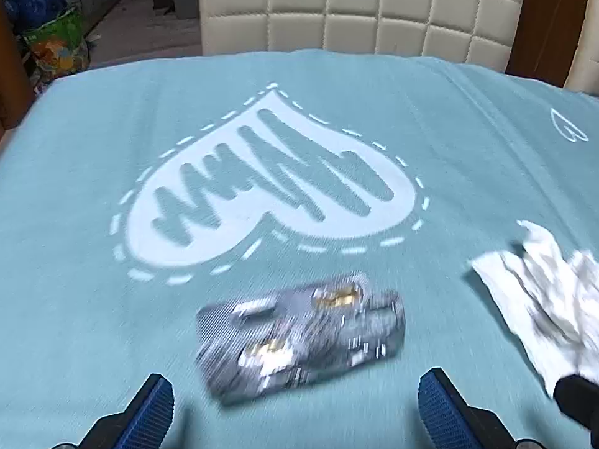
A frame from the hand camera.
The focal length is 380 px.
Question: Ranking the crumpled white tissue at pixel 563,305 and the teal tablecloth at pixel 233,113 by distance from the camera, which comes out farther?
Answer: the teal tablecloth

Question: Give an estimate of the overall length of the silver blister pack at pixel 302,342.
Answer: 7 cm

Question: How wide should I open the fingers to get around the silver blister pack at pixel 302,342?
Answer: 4 cm

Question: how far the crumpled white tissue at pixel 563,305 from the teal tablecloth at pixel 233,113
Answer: 22 cm

